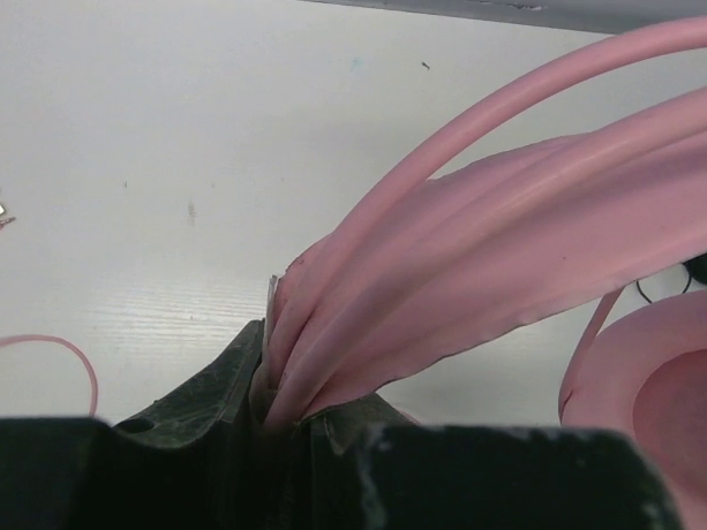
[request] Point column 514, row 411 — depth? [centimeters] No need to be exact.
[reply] 55 centimeters
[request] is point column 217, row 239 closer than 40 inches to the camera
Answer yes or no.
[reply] Yes
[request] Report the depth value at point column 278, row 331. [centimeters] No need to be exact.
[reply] 10 centimeters
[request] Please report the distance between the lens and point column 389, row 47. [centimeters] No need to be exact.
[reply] 60 centimeters
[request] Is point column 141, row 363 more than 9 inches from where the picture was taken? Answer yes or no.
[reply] Yes
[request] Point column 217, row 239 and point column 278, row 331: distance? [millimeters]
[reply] 442 millimeters
